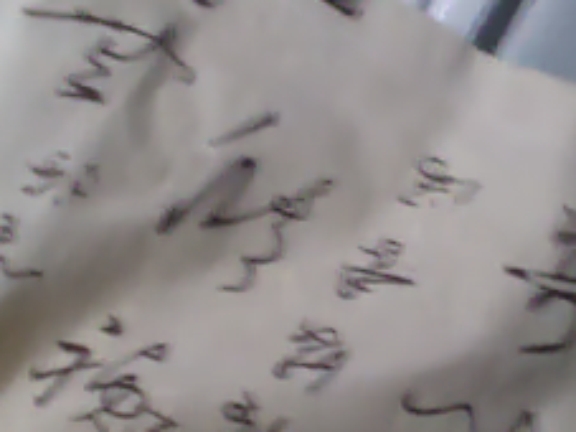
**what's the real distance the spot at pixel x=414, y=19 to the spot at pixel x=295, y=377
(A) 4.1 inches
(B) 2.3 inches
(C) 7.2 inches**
(A) 4.1 inches

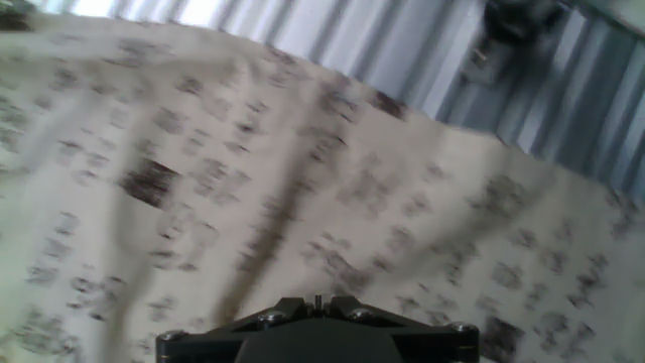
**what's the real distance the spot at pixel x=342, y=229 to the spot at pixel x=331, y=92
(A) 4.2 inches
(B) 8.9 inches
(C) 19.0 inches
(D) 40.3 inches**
(A) 4.2 inches

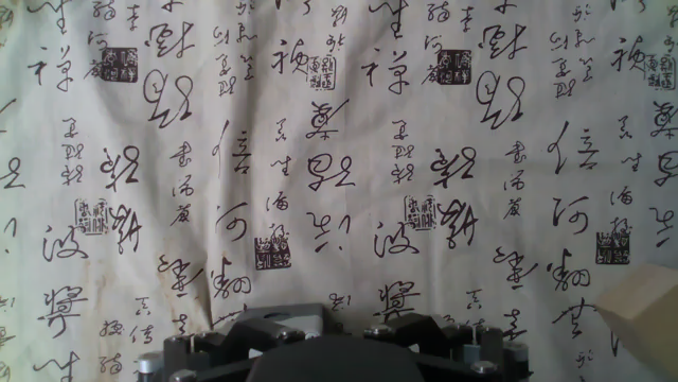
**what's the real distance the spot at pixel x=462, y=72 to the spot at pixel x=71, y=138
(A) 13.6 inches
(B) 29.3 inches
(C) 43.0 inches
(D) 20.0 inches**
(A) 13.6 inches

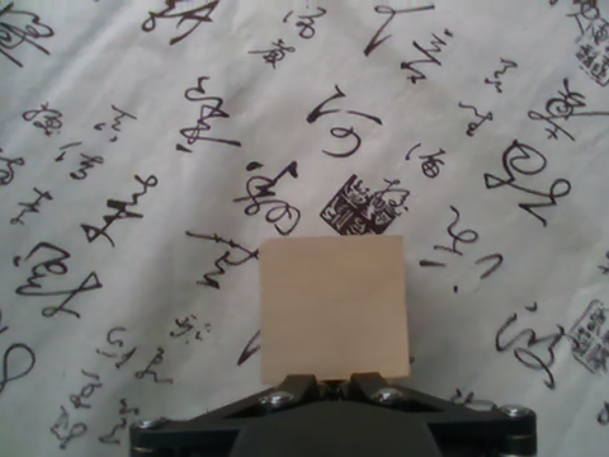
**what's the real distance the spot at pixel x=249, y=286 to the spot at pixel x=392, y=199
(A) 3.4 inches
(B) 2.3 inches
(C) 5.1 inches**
(A) 3.4 inches

